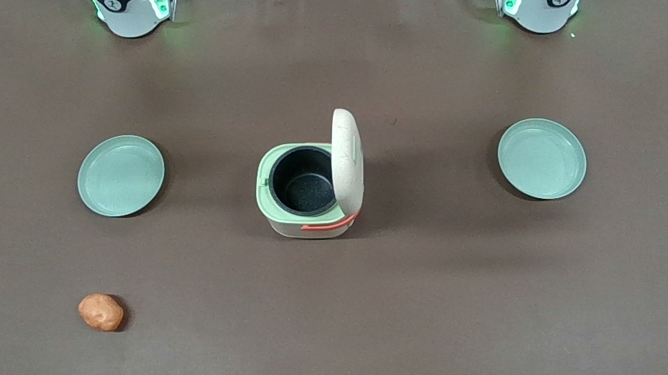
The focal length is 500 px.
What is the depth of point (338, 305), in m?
1.046
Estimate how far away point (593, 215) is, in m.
1.104
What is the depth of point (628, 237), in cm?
108.5
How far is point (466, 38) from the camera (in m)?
1.270
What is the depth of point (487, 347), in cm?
100.5
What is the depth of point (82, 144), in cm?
118.7
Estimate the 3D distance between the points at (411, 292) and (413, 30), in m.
0.665
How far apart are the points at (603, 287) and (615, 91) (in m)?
0.489
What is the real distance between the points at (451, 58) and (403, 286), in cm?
58.8
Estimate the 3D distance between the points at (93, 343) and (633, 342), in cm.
109.5
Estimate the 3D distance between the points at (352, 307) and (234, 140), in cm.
47.6
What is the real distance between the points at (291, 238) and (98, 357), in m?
0.458
